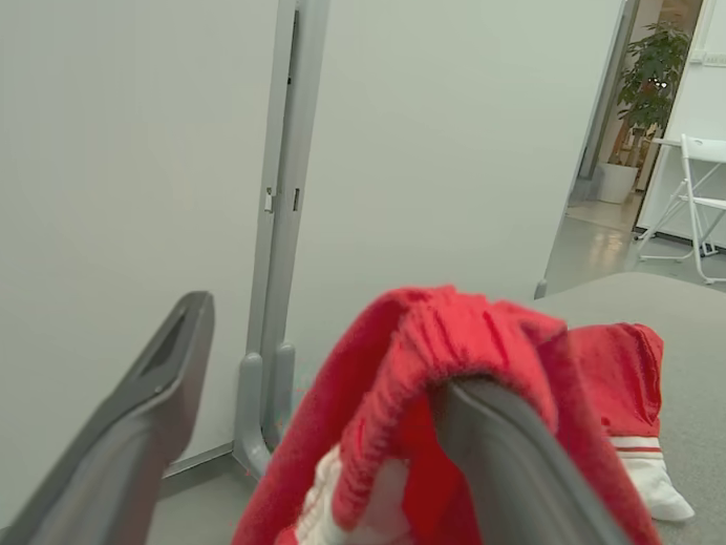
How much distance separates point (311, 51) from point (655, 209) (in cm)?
396.9

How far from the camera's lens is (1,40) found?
42.9 cm

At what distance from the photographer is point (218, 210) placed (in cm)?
67.1

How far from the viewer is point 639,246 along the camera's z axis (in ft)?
12.541

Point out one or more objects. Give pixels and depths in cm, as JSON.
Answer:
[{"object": "folding chair", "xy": [720, 205], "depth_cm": 332.7}]

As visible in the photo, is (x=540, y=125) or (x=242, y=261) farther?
(x=540, y=125)

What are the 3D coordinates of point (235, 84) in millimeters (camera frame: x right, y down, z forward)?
(-158, -236, 631)

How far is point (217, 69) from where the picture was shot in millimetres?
607

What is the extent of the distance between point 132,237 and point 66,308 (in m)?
0.111

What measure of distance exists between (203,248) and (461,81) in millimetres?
591

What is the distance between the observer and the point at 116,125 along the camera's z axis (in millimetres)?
536

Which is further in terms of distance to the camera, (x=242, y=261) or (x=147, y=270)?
(x=242, y=261)

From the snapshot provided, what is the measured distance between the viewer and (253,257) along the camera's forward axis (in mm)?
743

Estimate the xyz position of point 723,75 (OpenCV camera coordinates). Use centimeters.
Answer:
(230.5, -126.8, 352.5)

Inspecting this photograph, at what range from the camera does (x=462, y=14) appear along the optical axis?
3.002ft

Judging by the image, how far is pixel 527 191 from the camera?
4.312ft

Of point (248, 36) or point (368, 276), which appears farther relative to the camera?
point (368, 276)

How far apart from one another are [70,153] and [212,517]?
1.843 feet
